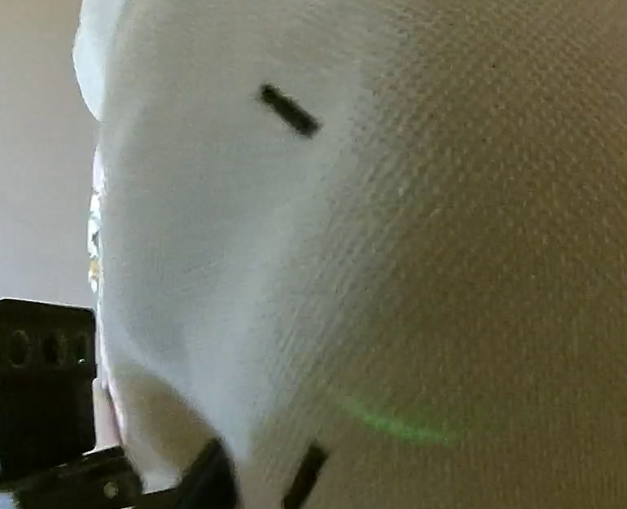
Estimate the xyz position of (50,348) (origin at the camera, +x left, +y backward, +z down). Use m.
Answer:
(0.124, -0.208, 0.039)

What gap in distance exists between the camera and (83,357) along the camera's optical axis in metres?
0.232

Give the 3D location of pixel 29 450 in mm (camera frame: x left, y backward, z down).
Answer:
(125, -176, 76)

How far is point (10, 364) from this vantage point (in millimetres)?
179

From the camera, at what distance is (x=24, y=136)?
1.368 meters

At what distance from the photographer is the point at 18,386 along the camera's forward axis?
0.181m

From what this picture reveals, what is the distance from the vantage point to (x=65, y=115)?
1.433 meters

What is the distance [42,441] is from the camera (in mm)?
186

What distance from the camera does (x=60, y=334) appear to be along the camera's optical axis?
21.7 cm

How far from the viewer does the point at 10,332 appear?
0.182m

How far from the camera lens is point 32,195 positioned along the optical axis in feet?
4.606
